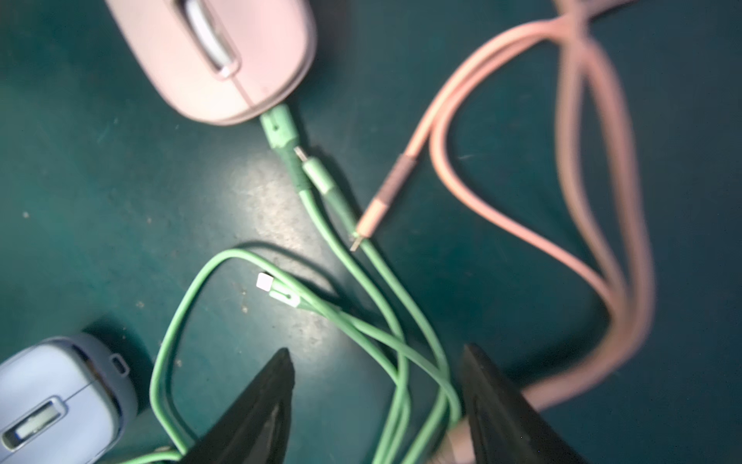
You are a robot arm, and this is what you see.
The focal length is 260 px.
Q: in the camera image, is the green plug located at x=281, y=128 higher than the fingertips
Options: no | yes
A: yes
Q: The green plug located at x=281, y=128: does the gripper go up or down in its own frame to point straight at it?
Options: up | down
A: up
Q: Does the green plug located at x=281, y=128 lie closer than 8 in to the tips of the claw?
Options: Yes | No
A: Yes
